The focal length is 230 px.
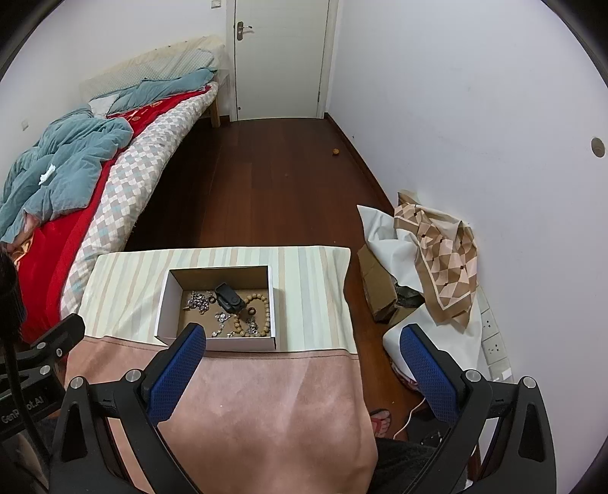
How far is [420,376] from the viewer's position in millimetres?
83

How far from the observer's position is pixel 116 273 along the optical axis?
0.409 m

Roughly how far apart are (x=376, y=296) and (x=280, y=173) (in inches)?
39.19

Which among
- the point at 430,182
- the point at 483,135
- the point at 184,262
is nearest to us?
the point at 184,262

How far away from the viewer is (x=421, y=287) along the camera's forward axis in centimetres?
70.8

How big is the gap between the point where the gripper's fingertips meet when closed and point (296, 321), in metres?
0.272

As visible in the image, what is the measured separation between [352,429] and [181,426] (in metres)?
0.267

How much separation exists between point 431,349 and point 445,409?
0.090ft

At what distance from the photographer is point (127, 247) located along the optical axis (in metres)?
0.974

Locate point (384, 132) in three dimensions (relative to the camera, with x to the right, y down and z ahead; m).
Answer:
(0.456, -0.695, 1.108)

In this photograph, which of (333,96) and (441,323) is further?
(333,96)

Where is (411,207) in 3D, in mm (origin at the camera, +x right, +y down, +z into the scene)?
(427, -200, 834)

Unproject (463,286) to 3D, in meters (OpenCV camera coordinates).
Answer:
(0.481, 0.084, 0.580)

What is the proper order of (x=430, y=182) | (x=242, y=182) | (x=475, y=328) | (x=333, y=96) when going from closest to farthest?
(x=475, y=328) < (x=430, y=182) < (x=242, y=182) < (x=333, y=96)

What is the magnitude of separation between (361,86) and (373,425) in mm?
1827

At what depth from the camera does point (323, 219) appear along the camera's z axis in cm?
117.9

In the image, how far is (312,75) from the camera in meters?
1.687

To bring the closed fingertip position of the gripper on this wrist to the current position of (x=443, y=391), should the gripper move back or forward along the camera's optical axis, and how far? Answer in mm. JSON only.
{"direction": "back", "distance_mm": 65}

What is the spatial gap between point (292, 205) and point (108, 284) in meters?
0.985

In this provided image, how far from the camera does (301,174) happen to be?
4.635 ft

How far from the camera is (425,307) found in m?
0.669

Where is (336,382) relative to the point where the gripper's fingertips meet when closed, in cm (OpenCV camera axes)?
(5.3, 16.0, 20.1)

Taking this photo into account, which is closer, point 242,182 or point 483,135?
point 483,135

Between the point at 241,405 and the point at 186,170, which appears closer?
the point at 241,405

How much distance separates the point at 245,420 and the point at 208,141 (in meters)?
1.979

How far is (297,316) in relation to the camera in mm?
397

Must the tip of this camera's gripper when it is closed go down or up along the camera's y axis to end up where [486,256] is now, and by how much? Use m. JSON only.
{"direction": "up", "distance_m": 0.043}
